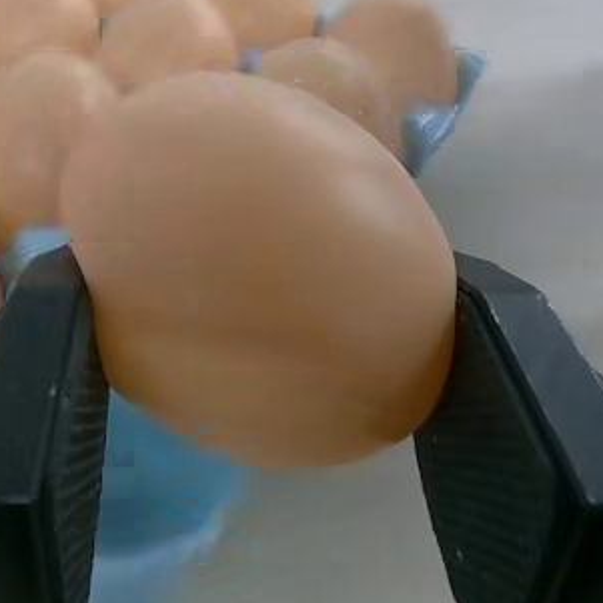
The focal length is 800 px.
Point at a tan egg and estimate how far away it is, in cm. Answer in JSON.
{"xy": [263, 255], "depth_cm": 7.8}
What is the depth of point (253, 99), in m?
0.085
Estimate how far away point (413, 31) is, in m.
0.233
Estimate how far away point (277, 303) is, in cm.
7.7
